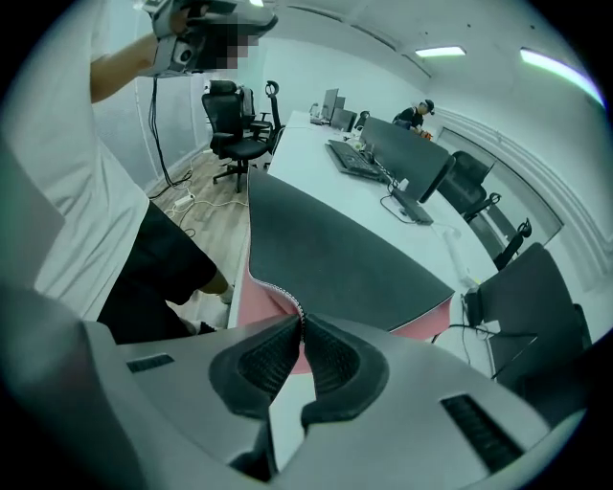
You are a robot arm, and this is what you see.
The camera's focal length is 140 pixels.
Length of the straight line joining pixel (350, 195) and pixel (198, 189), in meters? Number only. 1.804
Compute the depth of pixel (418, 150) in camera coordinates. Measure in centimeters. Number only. 45.9
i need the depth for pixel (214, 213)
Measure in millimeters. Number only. 1258
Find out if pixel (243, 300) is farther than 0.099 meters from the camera Yes
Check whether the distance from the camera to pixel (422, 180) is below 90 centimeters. Yes
